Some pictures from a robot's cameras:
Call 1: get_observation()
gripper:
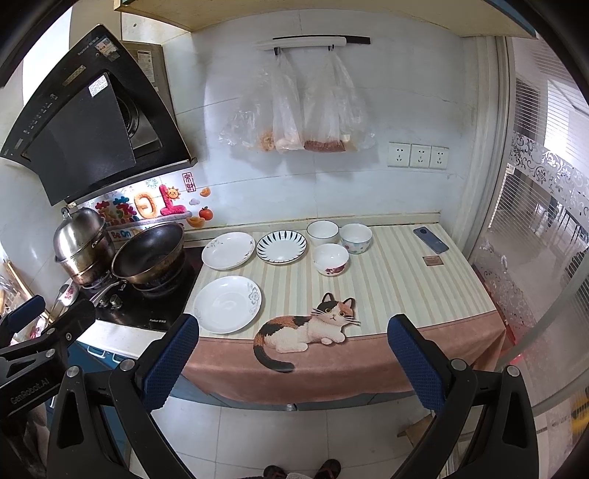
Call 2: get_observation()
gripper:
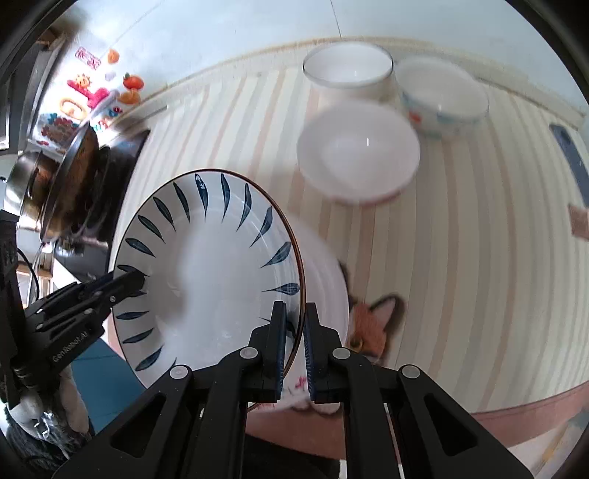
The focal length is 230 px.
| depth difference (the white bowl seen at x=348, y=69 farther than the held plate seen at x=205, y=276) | 6.8 cm |
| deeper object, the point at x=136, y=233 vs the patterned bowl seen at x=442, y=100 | The patterned bowl seen at x=442, y=100 |
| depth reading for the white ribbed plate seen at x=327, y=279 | 18.6 cm |
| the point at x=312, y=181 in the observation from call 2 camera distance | 19.3 cm |
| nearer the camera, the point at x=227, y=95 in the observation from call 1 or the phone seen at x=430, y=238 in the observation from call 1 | The point at x=227, y=95 in the observation from call 1 |
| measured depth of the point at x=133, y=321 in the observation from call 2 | 16.1 cm |
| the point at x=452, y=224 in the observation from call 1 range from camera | 80.9 cm |
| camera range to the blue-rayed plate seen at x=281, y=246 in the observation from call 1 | 84.0 cm |
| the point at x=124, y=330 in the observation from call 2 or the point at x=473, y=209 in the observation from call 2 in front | The point at x=124, y=330 in the observation from call 2 |
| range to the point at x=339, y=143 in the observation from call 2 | 23.1 cm |
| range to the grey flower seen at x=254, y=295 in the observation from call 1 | 65.1 cm |
